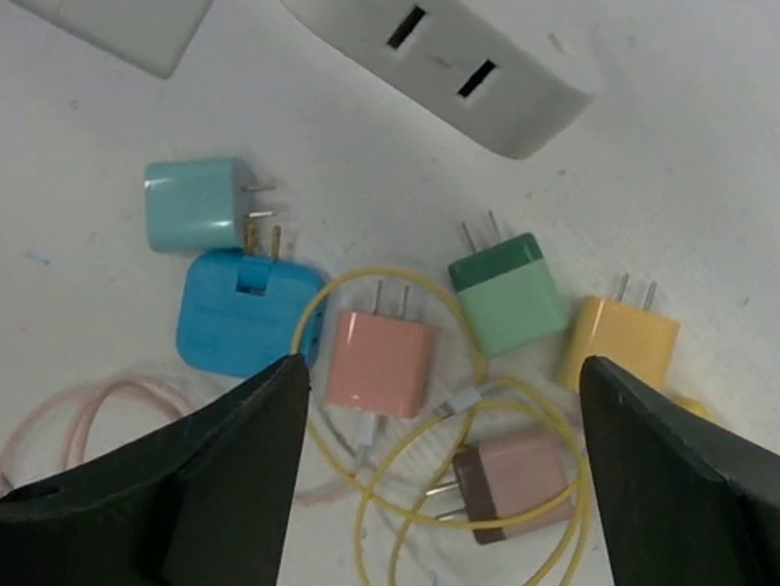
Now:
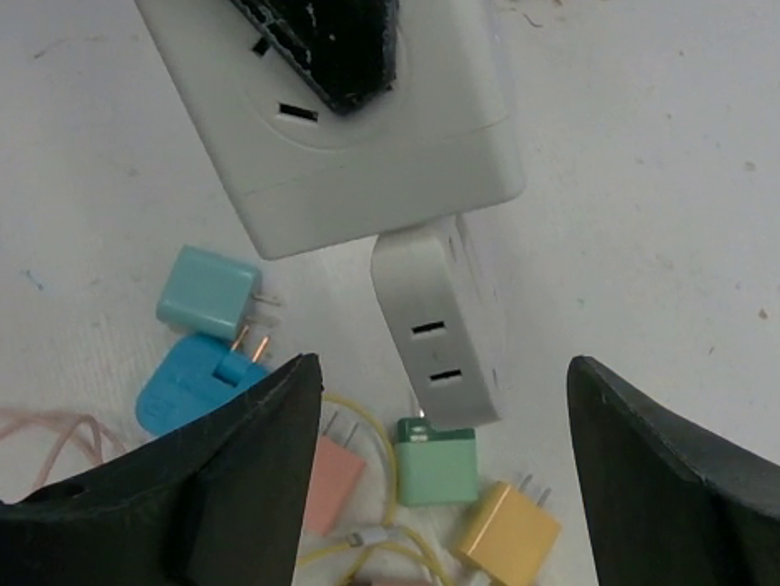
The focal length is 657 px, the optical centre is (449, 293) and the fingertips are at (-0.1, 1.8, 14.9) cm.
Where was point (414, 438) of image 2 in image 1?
[474, 281]
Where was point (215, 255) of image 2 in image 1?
[182, 163]
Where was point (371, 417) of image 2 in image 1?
[420, 275]
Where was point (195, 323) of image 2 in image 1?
[198, 242]
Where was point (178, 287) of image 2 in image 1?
[161, 212]
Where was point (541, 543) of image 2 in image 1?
[656, 348]
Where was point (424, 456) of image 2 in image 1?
[493, 298]
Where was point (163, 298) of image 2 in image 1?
[151, 231]
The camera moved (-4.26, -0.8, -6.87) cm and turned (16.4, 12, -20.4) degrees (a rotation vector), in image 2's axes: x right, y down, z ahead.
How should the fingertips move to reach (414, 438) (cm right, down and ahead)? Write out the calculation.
In image 1: (474, 281)
Lens distortion: small
With the camera's turn undone = (474, 281) rotated by (-16.4, -12, 20.4) degrees = (304, 456)
Shift in x = 304 - 414 = -110 px
Pixels from centre = 304 - 449 = -145 px
Depth = (focal length * move right - pixels from centre * move ahead) / shift = (657 * (-4.26) - (-145) * (-6.87)) / (-110) = (-2798.82 - 996.15) / (-110) = -3794.97 / (-110) = 34.5 cm
Right of the camera = (x - centre x) * depth / focal length = (414 - 449) * 34.5 / 657 = -1.8 cm
Down from the camera = (y - centre y) * depth / focal length = (438 - 293) * 34.5 / 657 = 7.6 cm
From the fingertips = (right, down, depth) - fingertips = (-1.8, 7.6, 34.5) - (-0.1, 1.8, 14.9) = (-1.7, 5.8, 19.6) cm
If I closed now, would that point be between the fingertips? no
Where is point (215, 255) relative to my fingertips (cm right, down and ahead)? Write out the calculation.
In image 1: (182, 163)
Lens distortion: small
With the camera's turn undone = (182, 163) rotated by (-16.4, -12, 20.4) degrees = (56, 230)
Shift in x = 56 - 215 = -159 px
Pixels from centre = 56 - 449 = -393 px
Depth = (focal length * move right - pixels from centre * move ahead) / shift = (657 * (-4.26) - (-393) * (-6.87)) / (-159) = (-2798.82 - 2699.91) / (-159) = -5498.73 / (-159) = 34.6 cm
Right of the camera = (x - centre x) * depth / focal length = (215 - 449) * 34.6 / 657 = -12.3 cm
Down from the camera = (y - centre y) * depth / focal length = (255 - 293) * 34.6 / 657 = -2.0 cm
From the fingertips = (right, down, depth) - fingertips = (-12.3, -2.0, 34.6) - (-0.1, 1.8, 14.9) = (-12.2, -3.8, 19.7) cm
If I closed now, would that point be between the fingertips? no
